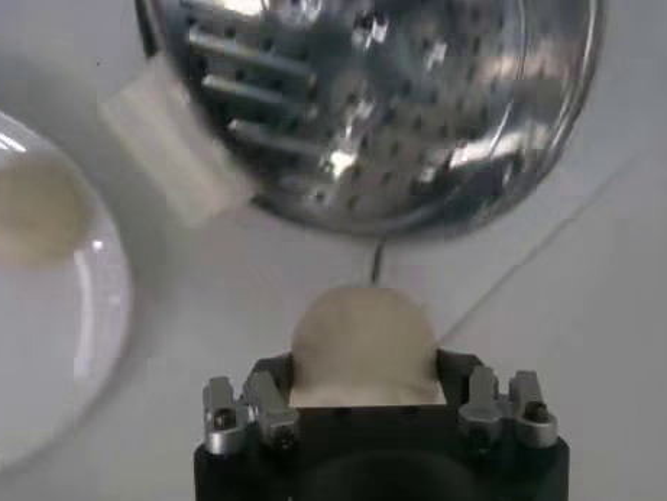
Input: How do the point at column 39, row 170 and the point at column 588, row 184 compare, which is closer to the camera?
Output: Checking the point at column 39, row 170 against the point at column 588, row 184, the one with less depth is the point at column 39, row 170.
Input: What distance is the point at column 25, row 306 from the camera at, in inches?
Output: In camera coordinates, the point at column 25, row 306 has a depth of 16.2 inches.
Input: Give the 3D distance separating the point at column 238, row 381 and the point at column 39, row 170. [inches]
Output: Going straight from the point at column 238, row 381 to the point at column 39, row 170 covers 10.3 inches.
Input: Is the point at column 534, row 10 at a shallower depth than the point at column 583, row 160?
Output: Yes.
